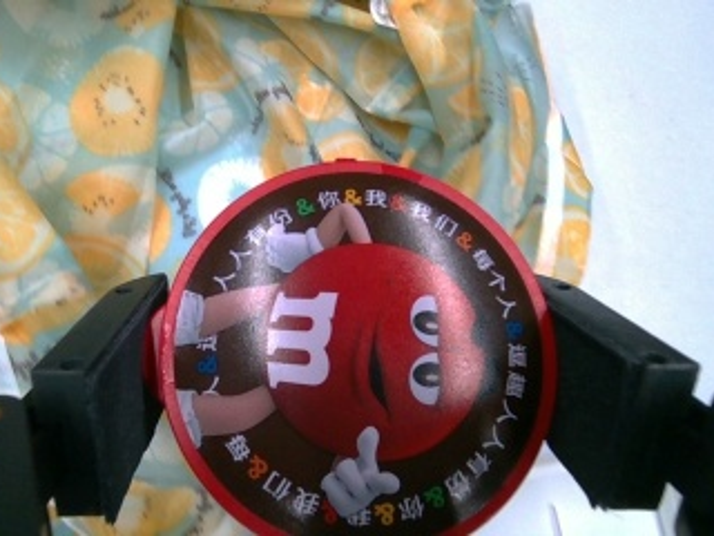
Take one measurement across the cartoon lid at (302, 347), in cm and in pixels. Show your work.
Physical size ≈ 6.3 cm
Opposite edges: (163, 347), (552, 347)
Size in pixels = 552 − 163 = 389 px
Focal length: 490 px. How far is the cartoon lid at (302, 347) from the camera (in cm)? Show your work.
Depth = focal length × physical size ÷ size in pixels = 490 × 6.3 ÷ 389 = 7.9 cm
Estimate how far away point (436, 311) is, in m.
0.078
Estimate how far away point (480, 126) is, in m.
0.207
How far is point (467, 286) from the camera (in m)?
0.079
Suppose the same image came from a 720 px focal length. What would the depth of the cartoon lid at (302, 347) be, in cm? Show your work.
Depth = focal length × physical size ÷ size in pixels = 720 × 6.3 ÷ 389 = 11.7 cm
